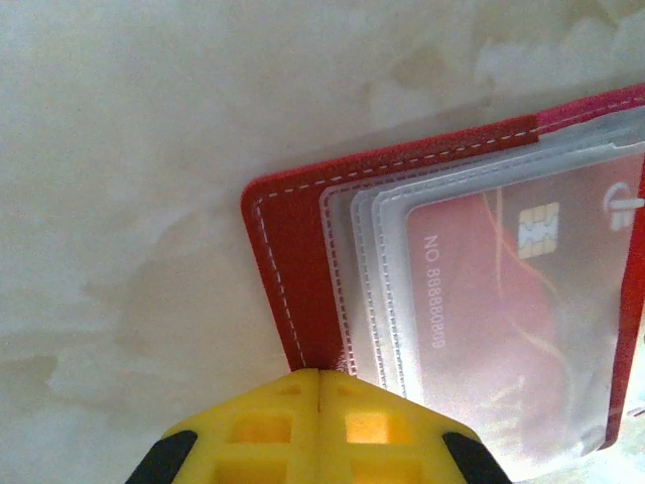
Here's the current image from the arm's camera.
**Question:** Need depth of the spot at pixel (x=224, y=417) from the camera. In cm, please. A rough figure will do. Digits only.
**Answer:** 7

**Question:** Is it more than 5.5 cm from the camera to the spot at pixel (x=142, y=389)?
**Answer:** Yes.

**Question:** What distance separates the spot at pixel (x=255, y=243) from the camera, in cm? A rough figure will do. Digits only.
**Answer:** 8

**Question:** Could you check if the spot at pixel (x=37, y=248) is closer to the camera than 10 cm?
**Answer:** Yes.

**Question:** the depth at the spot at pixel (x=58, y=342), in cm? A rough figure will do. Digits only.
**Answer:** 8

**Question:** What's the z-distance of the spot at pixel (x=136, y=168) from the camera, in cm? A rough figure will do. Digits only.
**Answer:** 7

**Question:** is the camera less than 10 cm away from the spot at pixel (x=163, y=368)
**Answer:** Yes.

**Question:** Please give distance of the spot at pixel (x=37, y=248) from the spot at pixel (x=255, y=243). In cm, please. A rough figure will do. Digits only.
**Answer:** 4

